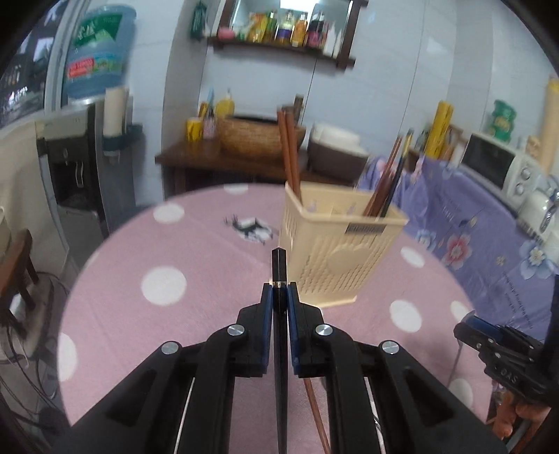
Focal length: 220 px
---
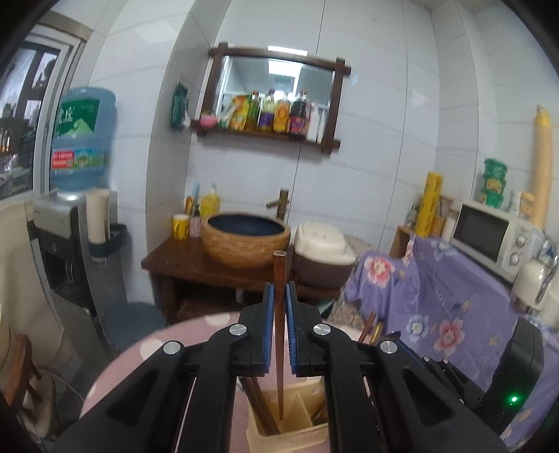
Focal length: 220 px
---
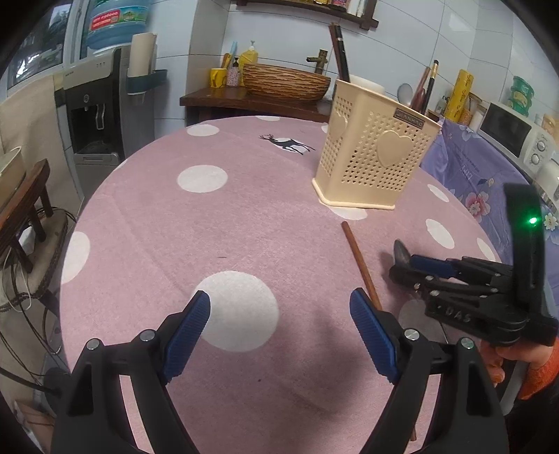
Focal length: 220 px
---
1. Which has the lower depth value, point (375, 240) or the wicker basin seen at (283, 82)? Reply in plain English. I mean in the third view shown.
Between point (375, 240) and the wicker basin seen at (283, 82), the one closer to the camera is point (375, 240).
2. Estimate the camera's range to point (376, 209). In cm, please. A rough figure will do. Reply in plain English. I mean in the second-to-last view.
Relative to the camera, point (376, 209) sits at a depth of 117 centimeters.
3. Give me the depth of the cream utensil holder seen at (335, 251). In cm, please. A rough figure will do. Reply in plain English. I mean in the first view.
The photo places the cream utensil holder seen at (335, 251) at a depth of 22 centimeters.
